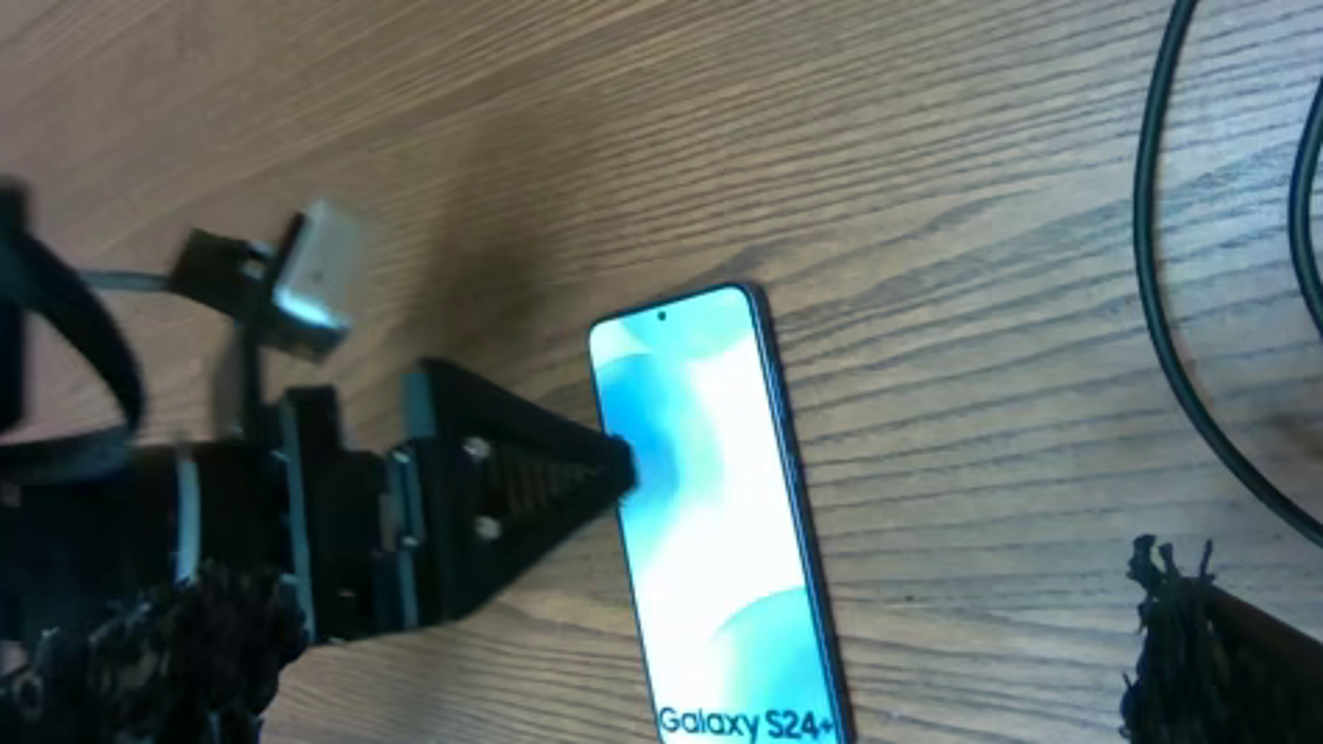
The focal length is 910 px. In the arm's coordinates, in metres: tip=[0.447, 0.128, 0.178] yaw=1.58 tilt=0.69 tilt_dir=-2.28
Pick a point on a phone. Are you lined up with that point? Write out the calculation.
Phone: pixel (689, 391)
Going straight down, the gripper lands at: (1067, 420)
Error right in the image ≈ -0.122 m
Error up in the image ≈ 0.001 m
Image right, in the arm's axes = (cos(yaw), sin(yaw)) = (cos(1.58), sin(1.58)) = (-0.009, 1.000)
Image up, in the arm's axes = (-sin(yaw), cos(yaw)) = (-1.000, -0.009)
Move = error right · image right + error up · image up = -0.122 · (-0.009, 1.000) + 0.001 · (-1.000, -0.009) = (0.000, -0.122) m
New position = tip + move = (0.447, 0.128) + (0.000, -0.122) = (0.447, 0.006) m
Length of the move = √(0.000² + (-0.122)²) = 0.122 m
Lined up (within 0.02 m)? 0.122 ≥ 0.02, so no
